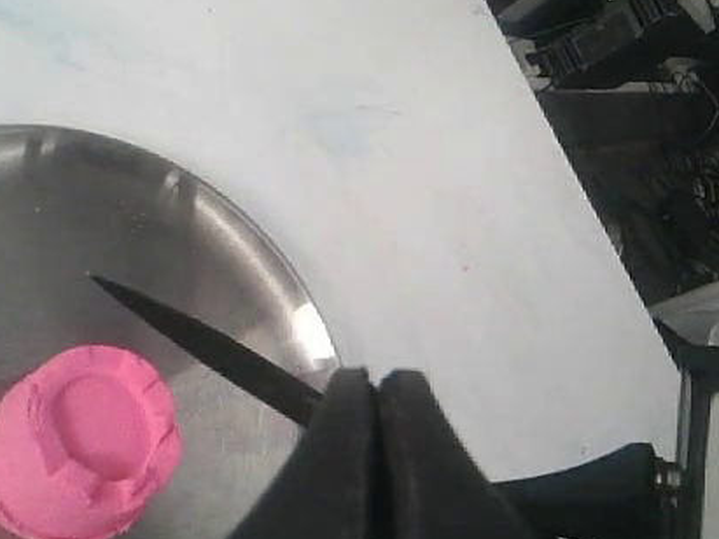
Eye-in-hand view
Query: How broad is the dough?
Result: 6.6 centimetres
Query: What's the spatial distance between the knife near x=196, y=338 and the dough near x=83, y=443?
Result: 9.1 centimetres
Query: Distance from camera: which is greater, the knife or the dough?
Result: the knife
